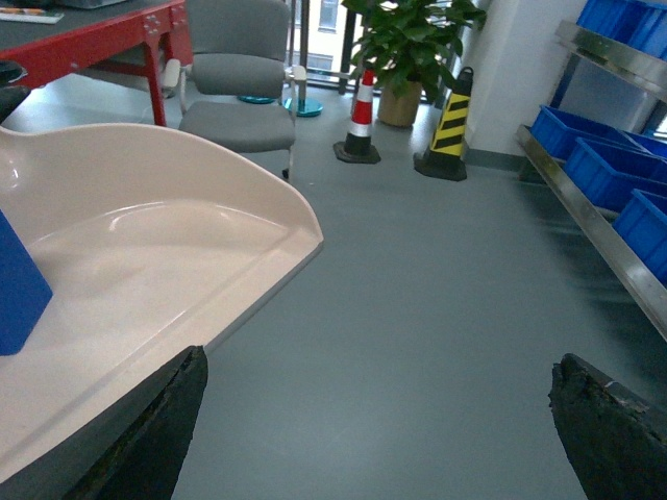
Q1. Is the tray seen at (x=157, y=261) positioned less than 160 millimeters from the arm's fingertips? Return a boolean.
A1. false

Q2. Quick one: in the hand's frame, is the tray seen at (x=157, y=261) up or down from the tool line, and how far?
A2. 65 millimeters down

